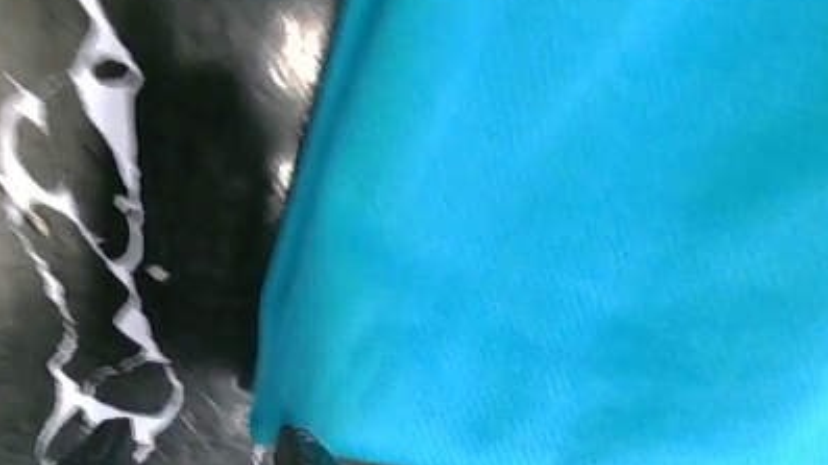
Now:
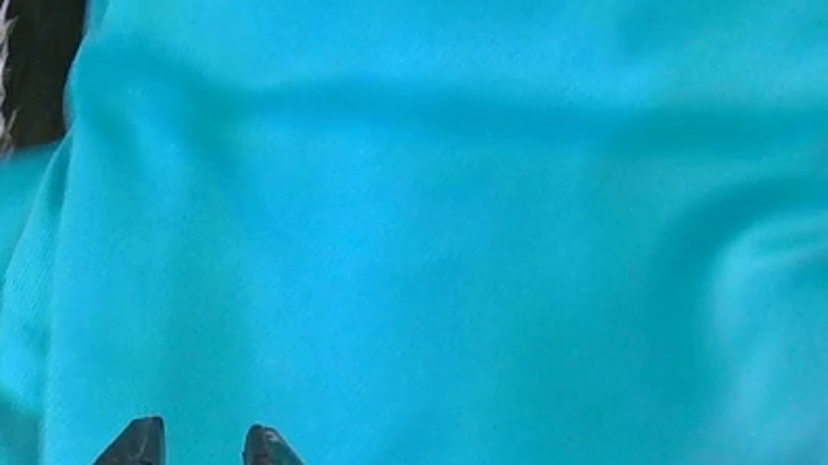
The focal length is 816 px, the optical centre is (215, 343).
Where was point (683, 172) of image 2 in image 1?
out of view
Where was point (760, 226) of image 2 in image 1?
out of view
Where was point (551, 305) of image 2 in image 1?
out of view
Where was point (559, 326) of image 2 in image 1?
out of view
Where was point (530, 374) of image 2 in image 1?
out of view
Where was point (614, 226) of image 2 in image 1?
out of view
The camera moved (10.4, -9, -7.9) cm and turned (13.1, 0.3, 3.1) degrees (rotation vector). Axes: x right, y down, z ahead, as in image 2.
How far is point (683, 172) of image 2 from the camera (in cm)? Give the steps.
Match in image 1: out of view, so can't triangulate
Depth by eye: about 19.7 cm
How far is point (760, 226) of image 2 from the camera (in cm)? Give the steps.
Match in image 1: out of view, so can't triangulate
Depth by eye: about 19.6 cm
